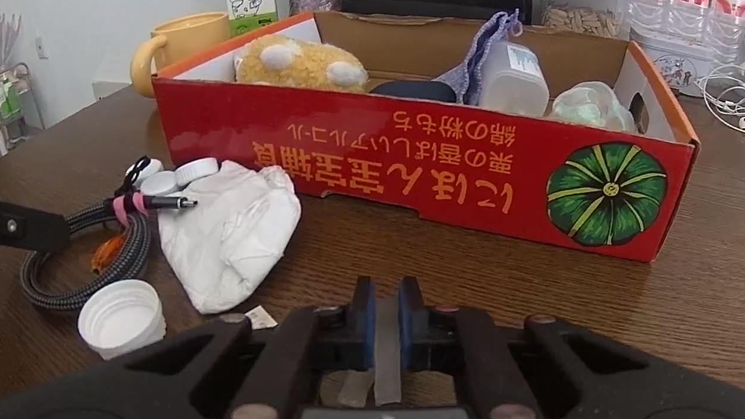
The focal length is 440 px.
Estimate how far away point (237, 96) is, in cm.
24.0
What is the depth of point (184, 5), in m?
0.843
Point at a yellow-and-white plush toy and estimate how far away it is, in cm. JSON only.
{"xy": [274, 59], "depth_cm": 29.9}
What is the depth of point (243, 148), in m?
0.260
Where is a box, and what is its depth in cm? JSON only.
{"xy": [596, 189], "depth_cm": 18.9}
